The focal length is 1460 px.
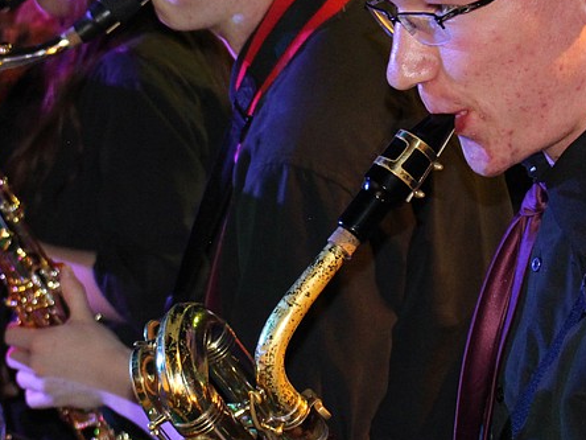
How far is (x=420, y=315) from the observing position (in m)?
2.11

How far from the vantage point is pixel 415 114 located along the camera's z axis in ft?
7.11

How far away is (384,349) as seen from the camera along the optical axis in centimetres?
206

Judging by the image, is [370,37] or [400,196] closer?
[400,196]

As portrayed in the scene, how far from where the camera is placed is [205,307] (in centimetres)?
209

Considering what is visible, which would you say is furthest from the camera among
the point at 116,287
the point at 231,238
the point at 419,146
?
the point at 116,287

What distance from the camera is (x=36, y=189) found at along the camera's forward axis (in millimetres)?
3162

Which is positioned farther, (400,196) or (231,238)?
(231,238)

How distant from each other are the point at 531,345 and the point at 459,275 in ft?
1.44

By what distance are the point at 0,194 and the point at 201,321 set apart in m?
1.11

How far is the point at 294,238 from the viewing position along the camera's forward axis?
6.72 ft

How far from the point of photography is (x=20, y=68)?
10.8ft

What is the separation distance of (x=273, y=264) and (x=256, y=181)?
130 millimetres

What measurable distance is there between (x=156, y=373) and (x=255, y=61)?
607 millimetres

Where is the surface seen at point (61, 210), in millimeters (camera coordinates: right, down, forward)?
(-503, -20, 3133)

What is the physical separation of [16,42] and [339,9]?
4.15ft

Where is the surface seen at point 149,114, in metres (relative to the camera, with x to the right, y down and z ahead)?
(-0.28, -0.21, 2.87)

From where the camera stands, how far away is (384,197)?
1850 millimetres

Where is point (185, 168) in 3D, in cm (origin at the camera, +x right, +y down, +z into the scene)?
(-21, -10, 284)

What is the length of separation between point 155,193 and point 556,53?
1315 mm

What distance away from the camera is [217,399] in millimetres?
1953

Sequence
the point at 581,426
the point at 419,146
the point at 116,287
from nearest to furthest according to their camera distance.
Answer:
the point at 581,426, the point at 419,146, the point at 116,287
